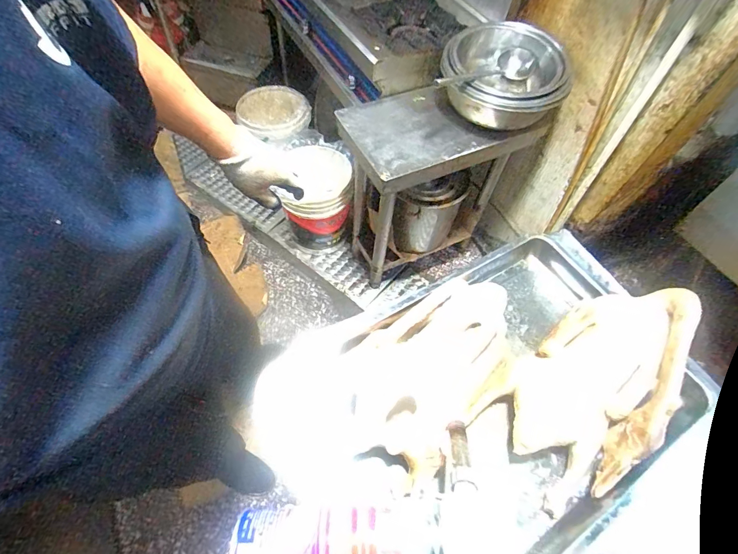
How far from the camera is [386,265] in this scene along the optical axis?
1512mm

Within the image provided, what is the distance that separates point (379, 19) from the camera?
4.144ft

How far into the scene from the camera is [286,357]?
1439 millimetres

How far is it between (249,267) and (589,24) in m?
1.370

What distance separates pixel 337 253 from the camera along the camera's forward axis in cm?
167.5

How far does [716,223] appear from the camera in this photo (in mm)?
1346

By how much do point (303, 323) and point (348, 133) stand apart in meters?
0.733

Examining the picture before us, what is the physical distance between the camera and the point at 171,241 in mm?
321

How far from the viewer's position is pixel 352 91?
131.1 centimetres

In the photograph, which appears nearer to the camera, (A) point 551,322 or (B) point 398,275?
(A) point 551,322

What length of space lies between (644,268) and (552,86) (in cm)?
121.2

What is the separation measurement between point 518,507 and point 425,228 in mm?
1220

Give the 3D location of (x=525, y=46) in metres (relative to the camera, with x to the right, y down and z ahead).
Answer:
(0.471, -0.695, 1.171)

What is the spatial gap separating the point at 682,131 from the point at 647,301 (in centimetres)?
70.9

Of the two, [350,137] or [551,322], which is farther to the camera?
[350,137]

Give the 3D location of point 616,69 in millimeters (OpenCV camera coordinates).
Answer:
(660, -553, 1035)

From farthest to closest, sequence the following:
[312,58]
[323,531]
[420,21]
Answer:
[312,58]
[420,21]
[323,531]

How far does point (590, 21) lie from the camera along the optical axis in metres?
1.065

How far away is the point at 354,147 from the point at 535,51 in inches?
24.65

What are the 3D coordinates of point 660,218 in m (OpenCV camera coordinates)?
(1.089, -0.218, 1.454)

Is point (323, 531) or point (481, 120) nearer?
point (323, 531)

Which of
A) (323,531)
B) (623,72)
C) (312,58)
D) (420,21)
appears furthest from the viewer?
(312,58)

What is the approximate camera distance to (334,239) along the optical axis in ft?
5.327
